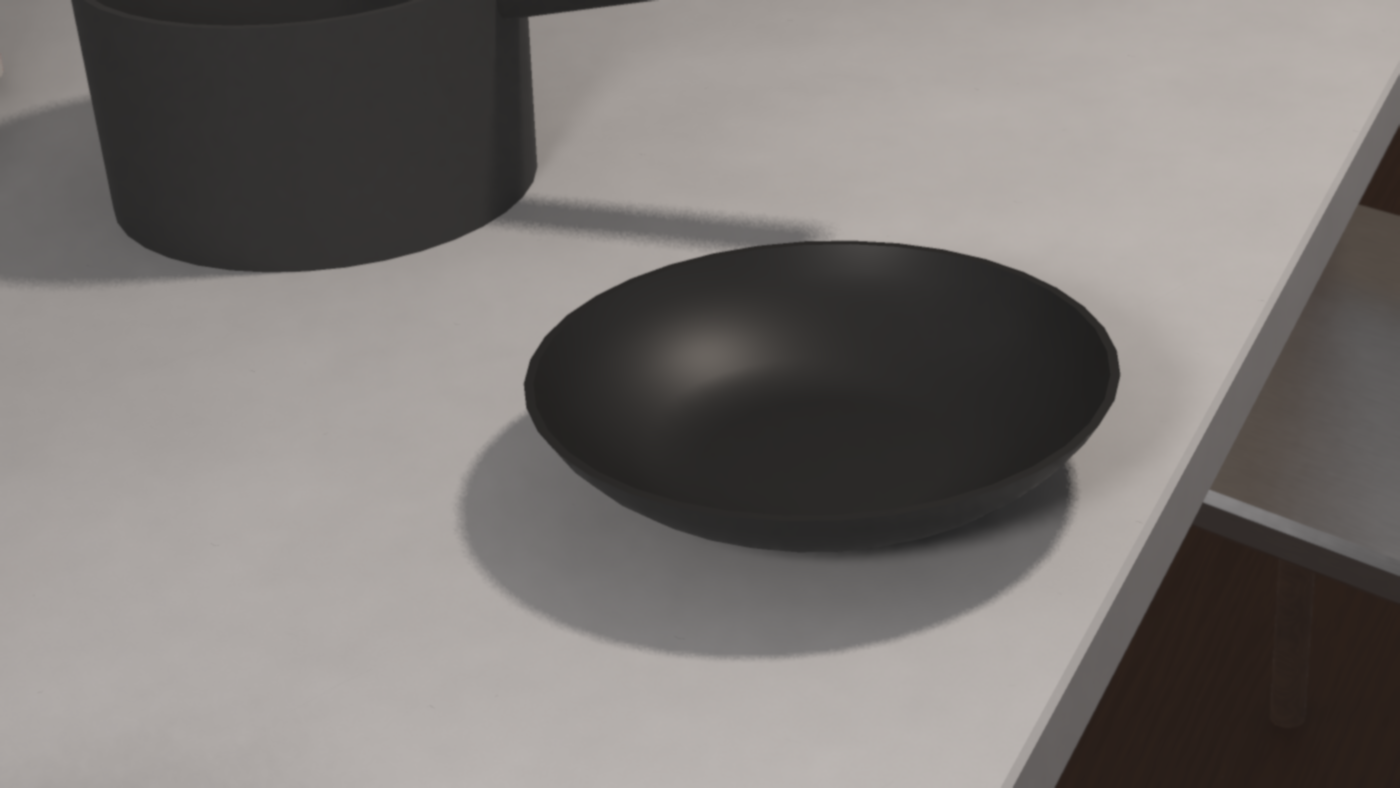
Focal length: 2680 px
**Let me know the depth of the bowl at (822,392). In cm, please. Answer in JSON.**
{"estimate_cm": 86.2}

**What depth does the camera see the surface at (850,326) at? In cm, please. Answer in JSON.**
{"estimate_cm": 87.7}

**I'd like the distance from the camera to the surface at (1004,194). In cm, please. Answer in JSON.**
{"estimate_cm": 99.9}

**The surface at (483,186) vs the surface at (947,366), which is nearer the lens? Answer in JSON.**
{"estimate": "surface at (947,366)"}

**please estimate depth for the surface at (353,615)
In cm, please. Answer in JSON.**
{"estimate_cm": 76.7}

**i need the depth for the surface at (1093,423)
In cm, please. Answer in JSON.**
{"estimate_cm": 76.9}

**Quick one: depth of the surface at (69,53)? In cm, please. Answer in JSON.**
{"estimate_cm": 118.4}

